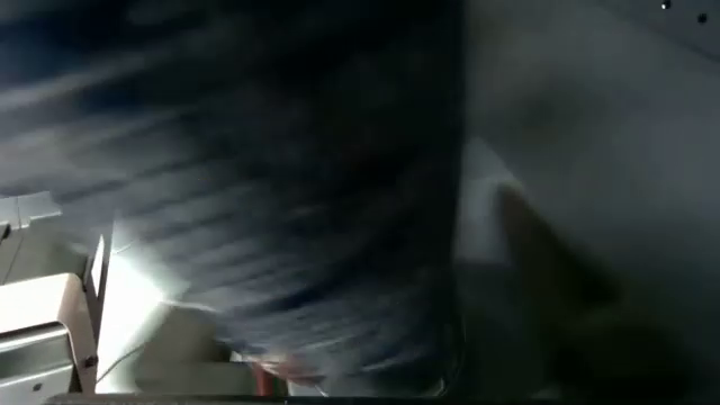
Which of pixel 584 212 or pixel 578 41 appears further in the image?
pixel 578 41

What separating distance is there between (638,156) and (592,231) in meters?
0.056

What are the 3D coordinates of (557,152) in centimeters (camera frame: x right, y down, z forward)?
(12.3, -3.0, 22.6)

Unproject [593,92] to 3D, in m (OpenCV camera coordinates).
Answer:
(0.154, -0.071, 0.239)

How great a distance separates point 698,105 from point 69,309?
48.5 centimetres

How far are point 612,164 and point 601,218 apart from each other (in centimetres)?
3.7

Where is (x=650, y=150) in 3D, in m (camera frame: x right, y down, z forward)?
(0.165, -0.029, 0.205)

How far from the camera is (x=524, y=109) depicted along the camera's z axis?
9.98 inches

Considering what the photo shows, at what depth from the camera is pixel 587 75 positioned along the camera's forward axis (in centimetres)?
24.8

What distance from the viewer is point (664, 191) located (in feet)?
0.631

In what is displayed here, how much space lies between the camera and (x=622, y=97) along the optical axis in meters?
0.228

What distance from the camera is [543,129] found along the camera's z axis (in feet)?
0.784

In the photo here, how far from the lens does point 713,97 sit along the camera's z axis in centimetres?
20.3

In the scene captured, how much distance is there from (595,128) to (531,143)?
3.7cm

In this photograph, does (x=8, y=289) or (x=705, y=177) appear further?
(x=8, y=289)

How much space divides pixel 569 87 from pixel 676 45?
0.063 m

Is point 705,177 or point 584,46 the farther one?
point 584,46

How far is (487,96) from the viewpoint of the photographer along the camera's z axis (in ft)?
0.893

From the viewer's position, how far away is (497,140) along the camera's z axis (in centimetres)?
24.6

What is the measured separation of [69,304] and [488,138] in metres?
0.377

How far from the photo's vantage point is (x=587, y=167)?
21.4 centimetres
